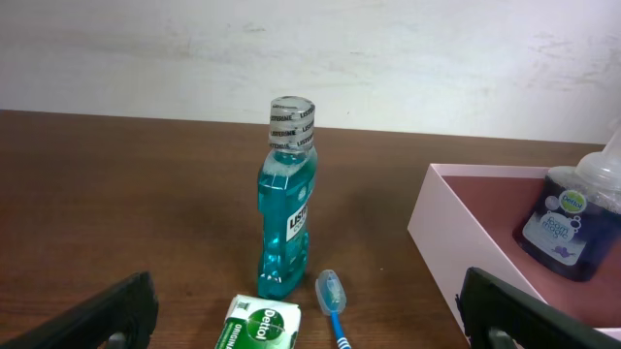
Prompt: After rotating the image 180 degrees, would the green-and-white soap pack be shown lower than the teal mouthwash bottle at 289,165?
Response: no

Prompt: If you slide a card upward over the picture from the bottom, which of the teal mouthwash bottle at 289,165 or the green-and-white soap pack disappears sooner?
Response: the green-and-white soap pack

